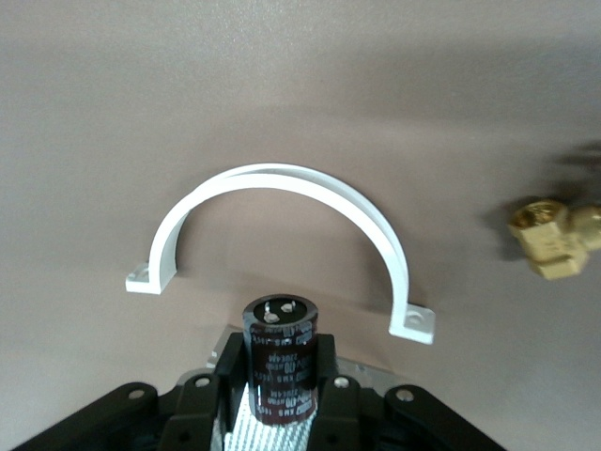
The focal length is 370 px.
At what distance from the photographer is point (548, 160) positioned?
7.14 inches

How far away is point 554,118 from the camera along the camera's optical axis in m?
0.173

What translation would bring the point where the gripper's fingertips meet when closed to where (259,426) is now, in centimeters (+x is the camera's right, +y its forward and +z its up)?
(-2.1, 9.3, -7.8)

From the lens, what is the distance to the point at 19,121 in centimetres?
22.4

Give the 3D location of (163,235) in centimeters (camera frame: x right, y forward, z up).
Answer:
(-8.3, 21.6, -0.3)

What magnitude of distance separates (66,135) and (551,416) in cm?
37.3

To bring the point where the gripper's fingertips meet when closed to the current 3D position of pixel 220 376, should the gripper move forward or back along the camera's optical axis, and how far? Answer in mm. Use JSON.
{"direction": "back", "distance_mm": 40}

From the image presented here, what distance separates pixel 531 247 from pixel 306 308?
12.3 centimetres

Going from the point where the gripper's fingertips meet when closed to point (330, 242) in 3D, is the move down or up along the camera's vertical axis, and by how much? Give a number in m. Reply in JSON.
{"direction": "up", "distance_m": 0.054}

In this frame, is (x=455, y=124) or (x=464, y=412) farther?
(x=464, y=412)

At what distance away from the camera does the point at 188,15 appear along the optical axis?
181 mm

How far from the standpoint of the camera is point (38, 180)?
241mm

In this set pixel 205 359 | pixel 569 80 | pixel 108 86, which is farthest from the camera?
pixel 205 359

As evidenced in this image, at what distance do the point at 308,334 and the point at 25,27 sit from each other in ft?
0.732

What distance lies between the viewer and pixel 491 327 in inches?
9.06

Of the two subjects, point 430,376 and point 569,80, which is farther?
point 430,376

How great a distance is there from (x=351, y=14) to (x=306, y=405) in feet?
0.567

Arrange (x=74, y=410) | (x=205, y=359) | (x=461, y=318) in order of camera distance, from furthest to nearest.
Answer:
(x=74, y=410) > (x=205, y=359) > (x=461, y=318)

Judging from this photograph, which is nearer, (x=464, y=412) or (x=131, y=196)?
(x=131, y=196)

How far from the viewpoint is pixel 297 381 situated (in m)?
0.139

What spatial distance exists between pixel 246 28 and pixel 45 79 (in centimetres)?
12.6

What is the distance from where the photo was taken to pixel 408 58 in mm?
172

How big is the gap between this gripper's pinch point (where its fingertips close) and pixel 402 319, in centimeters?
8.3

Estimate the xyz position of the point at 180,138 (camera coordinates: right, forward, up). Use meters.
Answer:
(-0.071, 0.211, 0.053)

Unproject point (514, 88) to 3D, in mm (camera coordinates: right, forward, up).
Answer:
(100, 171, 67)

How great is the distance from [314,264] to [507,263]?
11.4 cm

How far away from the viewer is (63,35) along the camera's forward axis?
0.644ft
